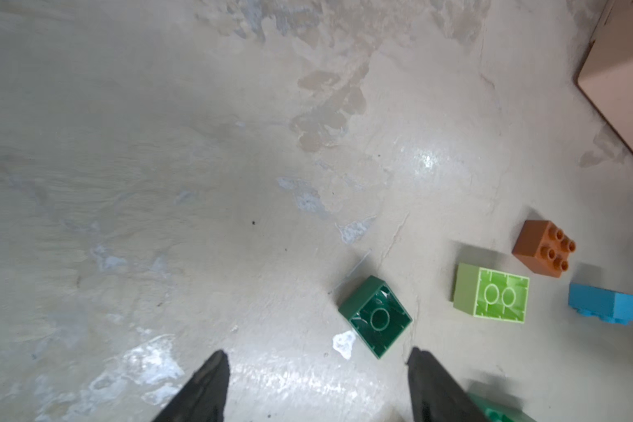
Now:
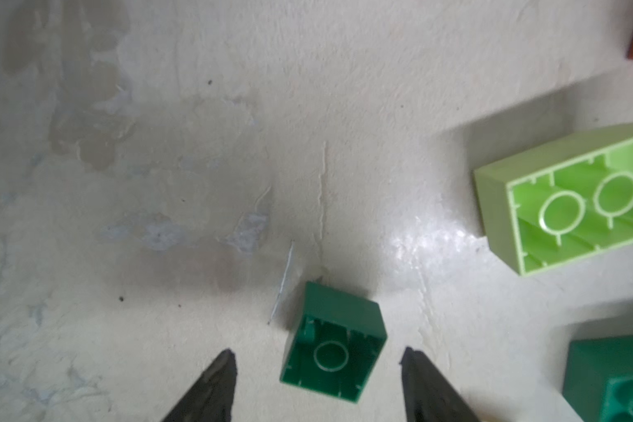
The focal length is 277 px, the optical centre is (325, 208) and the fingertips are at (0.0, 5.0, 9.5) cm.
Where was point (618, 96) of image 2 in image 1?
[507, 265]
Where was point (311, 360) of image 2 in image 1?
[369, 317]
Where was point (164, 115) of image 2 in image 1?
[352, 152]
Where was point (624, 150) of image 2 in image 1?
[513, 280]
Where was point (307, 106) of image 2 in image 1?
[409, 192]
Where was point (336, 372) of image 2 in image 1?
[377, 331]
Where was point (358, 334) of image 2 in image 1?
[399, 310]
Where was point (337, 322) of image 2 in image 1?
[393, 298]
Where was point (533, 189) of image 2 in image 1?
[484, 277]
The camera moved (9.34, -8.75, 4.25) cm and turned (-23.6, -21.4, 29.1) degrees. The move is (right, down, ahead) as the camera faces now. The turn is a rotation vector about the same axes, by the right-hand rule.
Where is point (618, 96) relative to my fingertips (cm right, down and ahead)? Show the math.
In image 1: (507, 265)
Lens distortion: small, but non-square pixels can throw off triangulation
Estimated depth ≈ 9.0 cm
Right of the camera ≈ 9.6 cm
Down from the camera ≈ -3.4 cm
Offset = (right, down, depth) - fingertips = (9.6, -3.4, 9.0) - (0.0, 5.0, 9.5) = (9.6, -8.4, -0.5) cm
Would the fingertips close on that exact spot? no
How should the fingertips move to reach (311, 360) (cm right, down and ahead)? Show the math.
In image 1: (369, 317)
Lens distortion: small
Corrected for the turn = (369, 317) rotated by (23.6, 21.4, -29.1) degrees = (504, 142)
Parallax in y = 142 - 360 = -218 px
Pixels from centre = 142 - 208 = -66 px
Depth = (focal length · move down - pixels from centre · move ahead) / parallax = (277 · (-8.75) - (-66) · 4.25) / (-218) = (-2423.75 - (-280.5)) / (-218) = -2143.25 / (-218) = 9.8 cm
Right of the camera ≈ -0.5 cm
Down from the camera ≈ 5.1 cm
Offset = (right, down, depth) - fingertips = (-0.5, 5.1, 9.8) - (0.0, 5.0, 9.5) = (-0.5, 0.1, 0.3) cm
Would the fingertips close on that exact spot? yes
